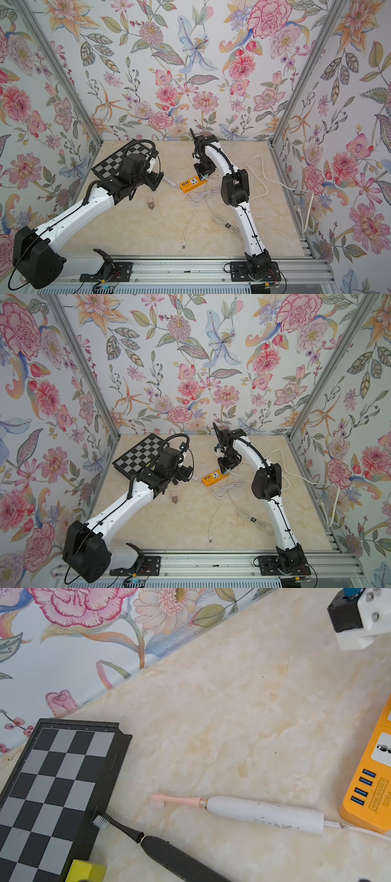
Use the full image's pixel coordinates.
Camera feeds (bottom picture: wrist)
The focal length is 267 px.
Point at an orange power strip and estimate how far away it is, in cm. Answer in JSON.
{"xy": [383, 764], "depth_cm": 28.0}
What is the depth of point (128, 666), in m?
0.492
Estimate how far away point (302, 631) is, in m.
0.426
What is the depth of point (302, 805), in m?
0.312
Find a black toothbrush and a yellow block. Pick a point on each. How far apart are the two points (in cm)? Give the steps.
Black toothbrush: at (189, 871), depth ≈ 29.1 cm
Yellow block: at (84, 871), depth ≈ 31.3 cm
Difference across the image ≈ 12.6 cm
Depth difference = 31.3 - 29.1 = 2.2 cm
Total distance = sqrt(difference across the image^2 + depth difference^2) = sqrt(12.6^2 + 2.2^2) = 12.8 cm
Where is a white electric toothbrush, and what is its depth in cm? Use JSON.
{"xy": [262, 816], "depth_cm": 30.2}
